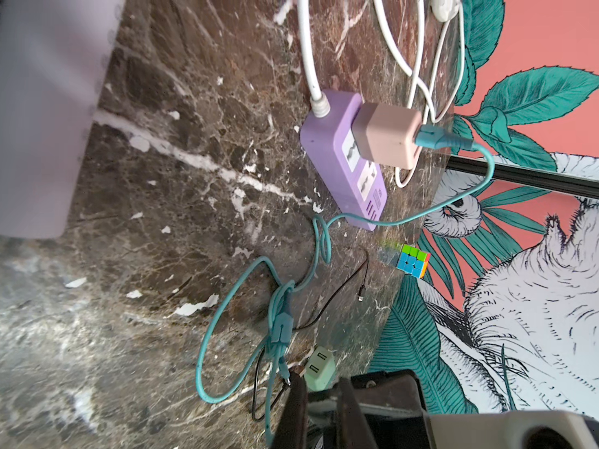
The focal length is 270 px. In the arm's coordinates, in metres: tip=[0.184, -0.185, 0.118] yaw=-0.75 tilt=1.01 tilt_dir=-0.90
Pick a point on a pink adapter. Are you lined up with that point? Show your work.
Pink adapter: pixel (388, 135)
Spot straight below the gripper: (148, 276)
Error right in the picture: about 0.152 m
Error up in the picture: about 0.042 m
Picture right, in the arm's axes = (cos(yaw), sin(yaw)) = (cos(-0.75), sin(-0.75)) = (0.732, -0.682)
Picture up, in the arm's axes = (-sin(yaw), cos(yaw)) = (0.682, 0.732)
Move = error right * picture right + error up * picture up = 0.152 * (0.732, -0.682) + 0.042 * (0.682, 0.732) = (0.140, -0.073) m
New position = tip + move = (0.184, -0.185) + (0.140, -0.073) = (0.324, -0.258) m
Distance to move = sqrt(0.140^2 + (-0.073)^2) = 0.158 m
Lined up (within 0.02 m)? 0.158 >= 0.02, so no
